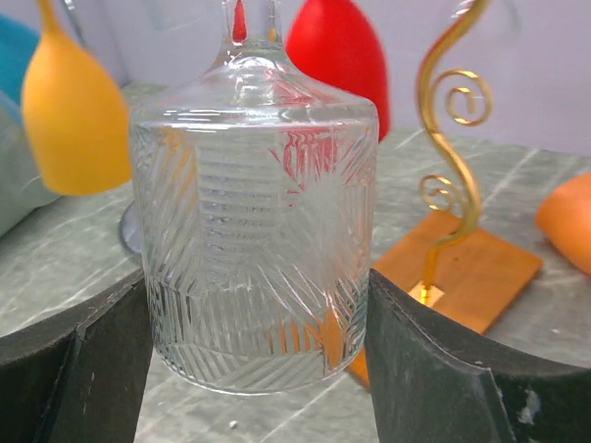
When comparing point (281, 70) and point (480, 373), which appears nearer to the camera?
point (480, 373)

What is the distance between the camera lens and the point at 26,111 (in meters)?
0.299

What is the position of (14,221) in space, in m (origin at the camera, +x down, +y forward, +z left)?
(-0.001, 0.590, 0.405)

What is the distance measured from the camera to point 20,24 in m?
0.409

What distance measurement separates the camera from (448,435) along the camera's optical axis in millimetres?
74

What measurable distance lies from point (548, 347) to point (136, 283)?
1.267ft

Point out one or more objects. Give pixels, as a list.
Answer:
- clear glass (255, 255)

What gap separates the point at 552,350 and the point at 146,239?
1.291ft

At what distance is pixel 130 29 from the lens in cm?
82.9

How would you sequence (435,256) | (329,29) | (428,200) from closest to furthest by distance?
(329,29) → (435,256) → (428,200)

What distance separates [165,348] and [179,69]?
31.94 inches

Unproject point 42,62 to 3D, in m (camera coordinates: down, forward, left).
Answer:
(-0.112, 0.289, 0.178)

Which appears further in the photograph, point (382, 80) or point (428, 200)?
point (428, 200)

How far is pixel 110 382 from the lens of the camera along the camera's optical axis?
0.101 m

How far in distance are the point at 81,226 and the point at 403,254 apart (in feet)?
1.427

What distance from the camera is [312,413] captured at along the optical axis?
1.206ft

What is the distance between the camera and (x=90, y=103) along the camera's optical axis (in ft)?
0.997

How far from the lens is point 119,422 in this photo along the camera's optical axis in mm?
107
